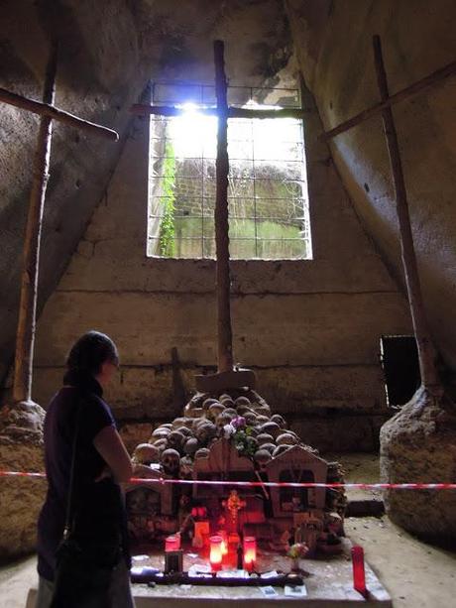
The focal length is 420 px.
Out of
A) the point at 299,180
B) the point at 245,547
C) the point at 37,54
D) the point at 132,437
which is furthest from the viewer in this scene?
the point at 299,180

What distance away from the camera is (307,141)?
25.8 feet

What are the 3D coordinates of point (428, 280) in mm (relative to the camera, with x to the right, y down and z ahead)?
(2677, -317, 5648)

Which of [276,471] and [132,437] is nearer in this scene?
[276,471]

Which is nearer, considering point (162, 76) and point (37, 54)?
point (37, 54)

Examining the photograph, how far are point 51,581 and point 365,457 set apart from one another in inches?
214

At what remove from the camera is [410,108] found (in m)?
4.60

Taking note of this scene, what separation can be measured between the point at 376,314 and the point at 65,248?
5.13m

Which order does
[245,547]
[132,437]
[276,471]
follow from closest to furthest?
[245,547] → [276,471] → [132,437]

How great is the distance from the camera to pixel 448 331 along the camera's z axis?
233 inches

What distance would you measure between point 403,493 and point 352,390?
2686 mm

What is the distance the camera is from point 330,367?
22.6 feet

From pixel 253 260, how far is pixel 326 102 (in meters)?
2.88

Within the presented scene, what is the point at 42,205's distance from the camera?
4418mm

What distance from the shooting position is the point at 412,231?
5395mm

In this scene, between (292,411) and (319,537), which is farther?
(292,411)

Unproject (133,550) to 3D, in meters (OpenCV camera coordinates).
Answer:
(-0.74, 1.92, 3.30)

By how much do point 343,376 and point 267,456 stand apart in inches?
141

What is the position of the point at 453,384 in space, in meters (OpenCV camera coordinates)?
(3.41, 1.21, 6.40)

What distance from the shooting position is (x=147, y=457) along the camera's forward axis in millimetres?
3707

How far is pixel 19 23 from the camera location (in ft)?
13.1

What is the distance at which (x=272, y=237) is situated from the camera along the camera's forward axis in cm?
787

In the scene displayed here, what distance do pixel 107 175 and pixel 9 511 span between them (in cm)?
527
